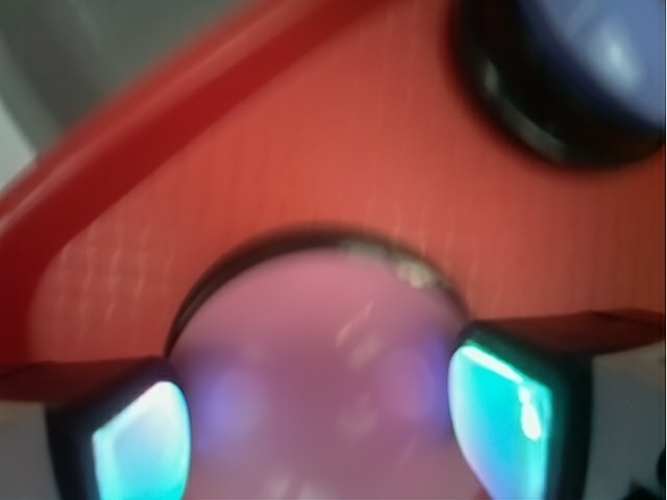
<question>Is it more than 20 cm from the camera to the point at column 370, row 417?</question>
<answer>no</answer>
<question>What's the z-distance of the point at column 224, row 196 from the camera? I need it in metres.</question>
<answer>0.101 m</answer>
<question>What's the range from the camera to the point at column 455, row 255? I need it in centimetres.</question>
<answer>10.1 cm</answer>
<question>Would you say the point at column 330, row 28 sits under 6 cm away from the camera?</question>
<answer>no</answer>
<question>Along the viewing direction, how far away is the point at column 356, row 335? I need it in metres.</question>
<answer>0.086 m</answer>
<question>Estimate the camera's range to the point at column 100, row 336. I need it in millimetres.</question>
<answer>99 mm</answer>
